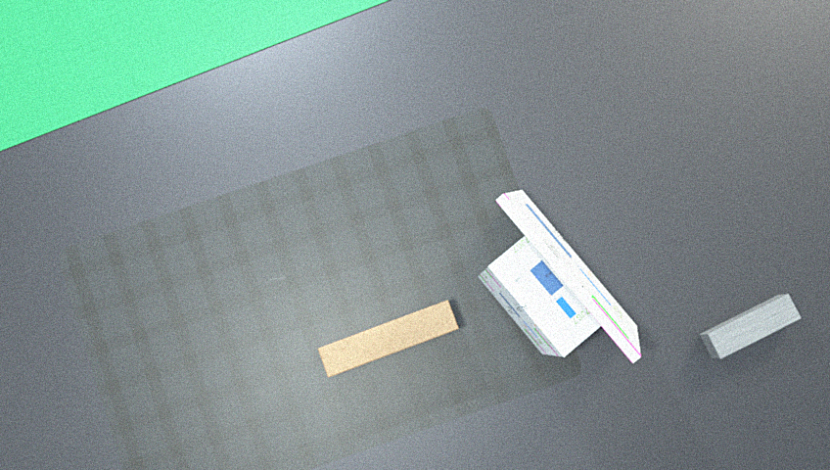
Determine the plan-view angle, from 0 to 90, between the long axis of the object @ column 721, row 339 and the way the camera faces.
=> 64 deg
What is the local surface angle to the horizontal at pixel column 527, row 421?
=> 0 deg
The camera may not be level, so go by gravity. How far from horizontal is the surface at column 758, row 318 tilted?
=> 0 deg
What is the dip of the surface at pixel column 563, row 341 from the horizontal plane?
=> 0 deg
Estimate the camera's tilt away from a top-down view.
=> 6 deg
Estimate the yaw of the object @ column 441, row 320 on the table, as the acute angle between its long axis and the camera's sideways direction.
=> 20 deg
